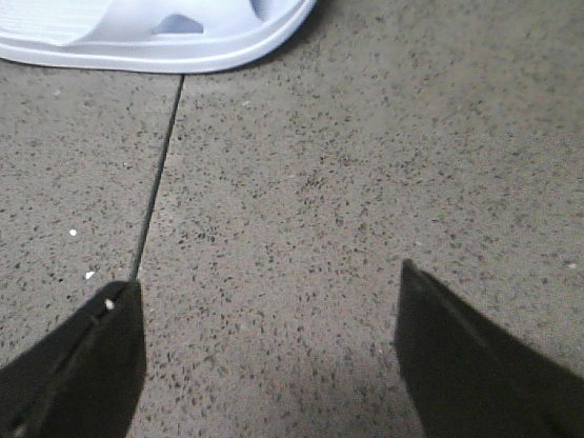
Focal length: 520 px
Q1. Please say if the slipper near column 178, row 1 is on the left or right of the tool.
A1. left

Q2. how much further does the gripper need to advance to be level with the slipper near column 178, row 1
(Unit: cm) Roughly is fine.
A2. 22

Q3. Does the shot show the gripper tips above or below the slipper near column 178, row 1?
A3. below

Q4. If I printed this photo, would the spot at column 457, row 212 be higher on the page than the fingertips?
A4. yes

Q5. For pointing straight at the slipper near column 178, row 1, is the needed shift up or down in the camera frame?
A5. up

